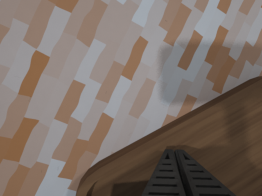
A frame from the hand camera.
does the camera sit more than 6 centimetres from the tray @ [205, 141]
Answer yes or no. Yes.
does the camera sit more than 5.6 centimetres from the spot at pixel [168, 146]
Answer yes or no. Yes.
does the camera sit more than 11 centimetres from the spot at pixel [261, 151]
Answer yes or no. Yes.
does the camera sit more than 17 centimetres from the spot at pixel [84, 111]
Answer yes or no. No.
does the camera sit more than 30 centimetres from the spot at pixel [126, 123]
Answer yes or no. No.
